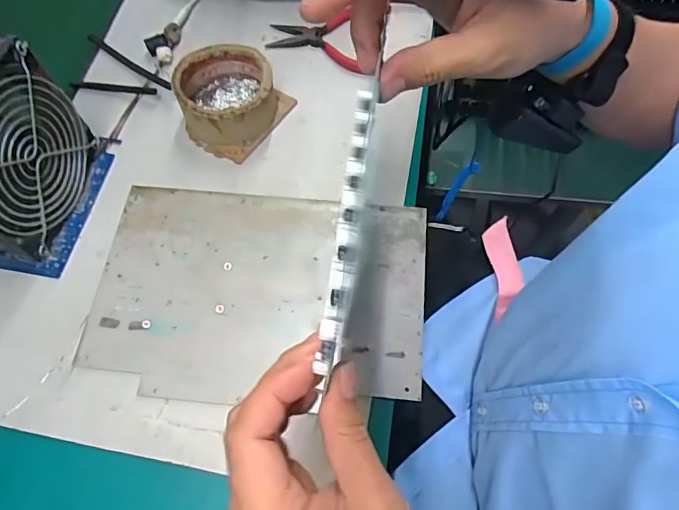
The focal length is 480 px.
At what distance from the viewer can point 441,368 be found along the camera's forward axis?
1.736 ft

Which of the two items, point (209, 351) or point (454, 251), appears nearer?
point (209, 351)

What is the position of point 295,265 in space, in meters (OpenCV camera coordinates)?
(-0.035, 0.008, 0.378)

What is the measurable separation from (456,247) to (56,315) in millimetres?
451

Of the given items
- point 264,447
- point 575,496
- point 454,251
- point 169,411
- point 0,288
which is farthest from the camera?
point 454,251

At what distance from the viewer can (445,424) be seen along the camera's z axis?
503 millimetres

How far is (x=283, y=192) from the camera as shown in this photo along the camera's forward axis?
406 mm

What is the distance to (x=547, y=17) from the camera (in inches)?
9.60

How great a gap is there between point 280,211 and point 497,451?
265mm

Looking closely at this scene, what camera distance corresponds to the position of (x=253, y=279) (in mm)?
372

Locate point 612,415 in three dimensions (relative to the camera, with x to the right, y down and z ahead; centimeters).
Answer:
(16.3, 9.6, 28.5)

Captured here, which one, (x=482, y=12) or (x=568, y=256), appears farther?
(x=568, y=256)

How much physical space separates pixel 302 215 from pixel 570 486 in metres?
0.270

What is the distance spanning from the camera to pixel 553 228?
0.932 meters

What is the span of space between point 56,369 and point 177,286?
0.102 metres

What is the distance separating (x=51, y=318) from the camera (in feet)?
1.183

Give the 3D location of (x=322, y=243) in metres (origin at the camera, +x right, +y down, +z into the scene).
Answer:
(-0.014, -0.010, 0.387)

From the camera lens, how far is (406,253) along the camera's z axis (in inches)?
14.92

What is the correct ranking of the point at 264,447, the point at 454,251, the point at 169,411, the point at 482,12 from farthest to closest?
the point at 454,251 → the point at 169,411 → the point at 482,12 → the point at 264,447

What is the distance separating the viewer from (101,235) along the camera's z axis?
15.45 inches

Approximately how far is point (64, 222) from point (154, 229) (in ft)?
0.246

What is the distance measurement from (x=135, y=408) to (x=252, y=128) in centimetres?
24.5

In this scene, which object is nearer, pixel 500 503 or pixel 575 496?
pixel 575 496
